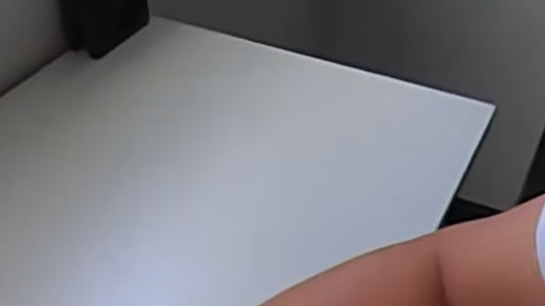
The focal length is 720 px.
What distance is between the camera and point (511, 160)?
1.80 m

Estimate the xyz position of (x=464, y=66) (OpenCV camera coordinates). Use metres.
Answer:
(0.425, -0.193, 1.706)

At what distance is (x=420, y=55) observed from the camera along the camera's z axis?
5.496 ft

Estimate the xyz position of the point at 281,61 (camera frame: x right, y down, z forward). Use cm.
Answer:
(0.7, -9.1, 72.7)

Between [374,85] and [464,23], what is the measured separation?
1.00 m

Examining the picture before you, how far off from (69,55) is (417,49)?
110.1 cm

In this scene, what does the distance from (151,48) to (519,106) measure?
4.124 feet

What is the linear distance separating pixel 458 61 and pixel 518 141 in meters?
0.27

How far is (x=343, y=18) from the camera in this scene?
1655mm

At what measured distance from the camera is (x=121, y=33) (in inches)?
28.53

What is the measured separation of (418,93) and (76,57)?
0.33m

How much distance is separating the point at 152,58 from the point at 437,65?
1.08m

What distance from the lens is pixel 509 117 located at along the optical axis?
1.77 metres

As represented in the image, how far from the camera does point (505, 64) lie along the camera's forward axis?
171.5 cm

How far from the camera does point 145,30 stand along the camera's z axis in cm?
74.5

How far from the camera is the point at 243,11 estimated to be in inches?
62.33

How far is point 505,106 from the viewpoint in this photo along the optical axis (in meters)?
1.78

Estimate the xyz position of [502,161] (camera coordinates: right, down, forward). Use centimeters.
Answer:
(53.7, 2.3, 180.5)
